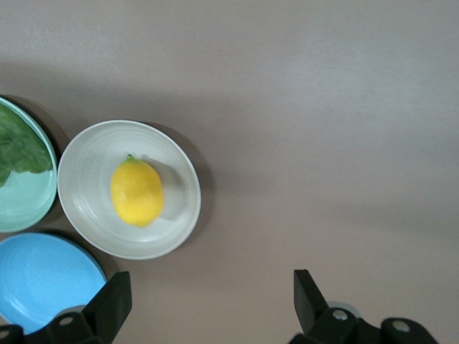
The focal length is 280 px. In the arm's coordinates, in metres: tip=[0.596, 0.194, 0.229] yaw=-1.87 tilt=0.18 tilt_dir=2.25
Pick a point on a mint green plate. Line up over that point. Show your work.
Mint green plate: pixel (27, 193)
Spot straight below the gripper: (238, 173)
Gap right in the image ≈ -0.295 m
Gap up in the image ≈ -0.026 m
Image right, in the arm's axes = (cos(yaw), sin(yaw)) = (cos(-1.87), sin(-1.87)) = (-0.295, -0.956)
Image up, in the arm's axes = (-sin(yaw), cos(yaw)) = (0.956, -0.295)
Move = gap right × image right + gap up × image up = -0.295 × (-0.295, -0.956) + (-0.026) × (0.956, -0.295) = (0.062, 0.290) m
Goal = tip + move = (0.596, 0.194) + (0.062, 0.290) = (0.658, 0.484) m
Length of the move = √(0.062² + 0.290²) = 0.297 m
Lined up before the move (within 0.02 m)? 0.297 ≥ 0.02, so no
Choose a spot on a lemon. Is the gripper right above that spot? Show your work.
Lemon: pixel (136, 188)
Spot straight below the gripper: (238, 173)
Gap right in the image ≈ -0.114 m
Gap up in the image ≈ 0.000 m
Image right, in the arm's axes = (cos(yaw), sin(yaw)) = (cos(-1.87), sin(-1.87)) = (-0.295, -0.956)
Image up, in the arm's axes = (-sin(yaw), cos(yaw)) = (0.956, -0.295)
Move = gap right × image right + gap up × image up = -0.114 × (-0.295, -0.956) + 0.000 × (0.956, -0.295) = (0.034, 0.109) m
Goal = tip + move = (0.596, 0.194) + (0.034, 0.109) = (0.630, 0.303) m
Length of the move = √(0.034² + 0.109²) = 0.114 m
Lined up (within 0.02 m)? 0.114 ≥ 0.02, so no
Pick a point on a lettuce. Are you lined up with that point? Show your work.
Lettuce: pixel (24, 153)
Spot straight below the gripper: (238, 173)
Gap right in the image ≈ -0.281 m
Gap up in the image ≈ 0.033 m
Image right, in the arm's axes = (cos(yaw), sin(yaw)) = (cos(-1.87), sin(-1.87)) = (-0.295, -0.956)
Image up, in the arm's axes = (-sin(yaw), cos(yaw)) = (0.956, -0.295)
Move = gap right × image right + gap up × image up = -0.281 × (-0.295, -0.956) + 0.033 × (0.956, -0.295) = (0.114, 0.259) m
Goal = tip + move = (0.596, 0.194) + (0.114, 0.259) = (0.710, 0.453) m
Length of the move = √(0.114² + 0.259²) = 0.283 m
Lined up (within 0.02 m)? 0.283 ≥ 0.02, so no
